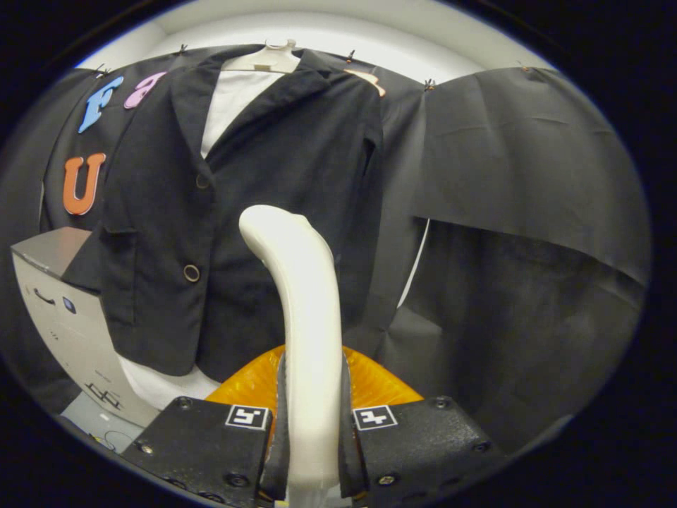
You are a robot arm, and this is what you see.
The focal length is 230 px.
**Question:** Determine whether the jacket seen at (274,160) is positioned farther from the camera than the garment steamer seen at (302,304).
Options: No | Yes
**Answer:** Yes

**Question:** Please tell me the depth of the white shirt seen at (230,106) as seen from the camera.
Options: 114 millimetres | 450 millimetres | 226 millimetres
**Answer:** 226 millimetres

**Question:** What depth would a depth sensor at the camera report for the spot at pixel (216,265)?
Options: 242 millimetres | 139 millimetres | 420 millimetres | 80 millimetres
**Answer:** 242 millimetres

**Question:** From this vantage point, how far off is the spot at pixel (417,341)?
Options: 7832 millimetres | 3591 millimetres | 755 millimetres | 1646 millimetres
**Answer:** 755 millimetres

